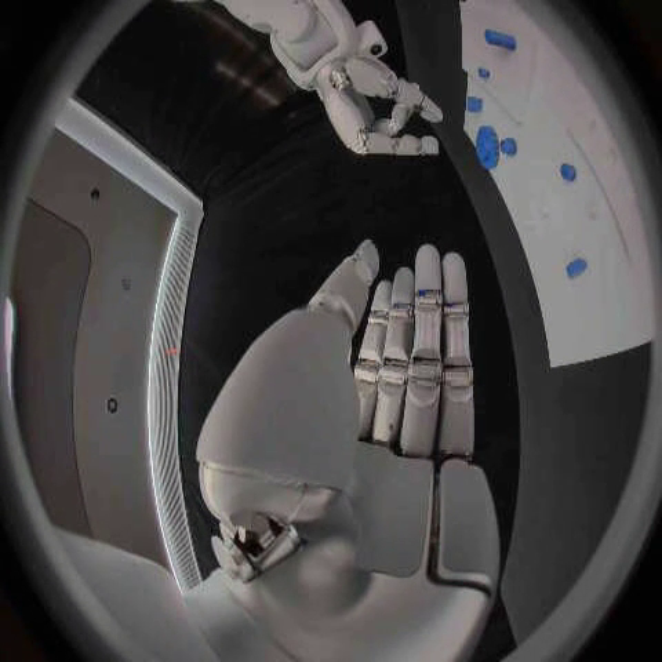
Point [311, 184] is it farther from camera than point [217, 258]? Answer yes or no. No
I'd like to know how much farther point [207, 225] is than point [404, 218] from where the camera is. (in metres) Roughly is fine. Roughly 0.54 m
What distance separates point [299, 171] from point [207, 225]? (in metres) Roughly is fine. Roughly 0.88 m
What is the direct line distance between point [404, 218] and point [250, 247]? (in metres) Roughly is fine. Roughly 0.83 m
